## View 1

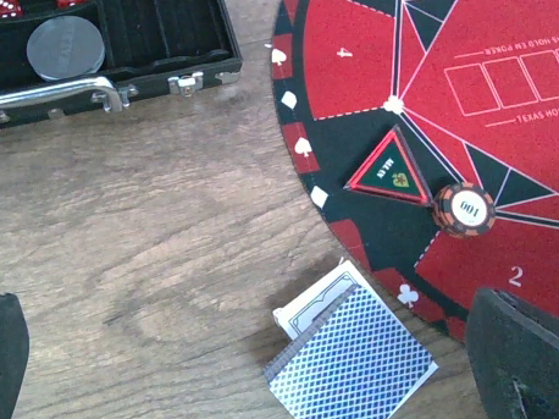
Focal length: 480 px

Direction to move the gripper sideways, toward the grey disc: left.
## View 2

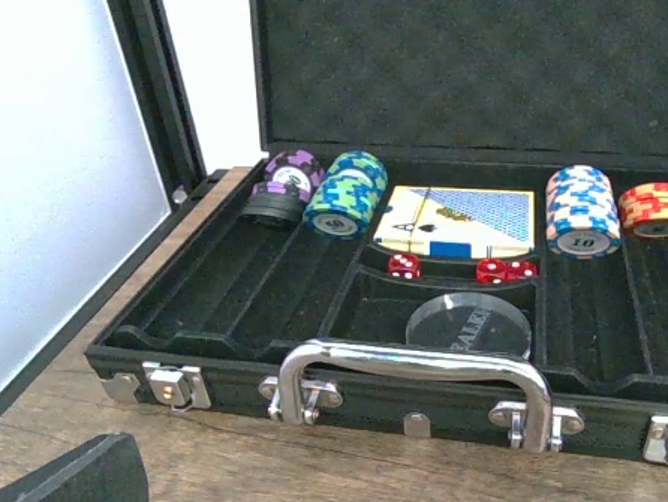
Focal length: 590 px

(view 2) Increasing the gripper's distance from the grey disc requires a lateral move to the left.
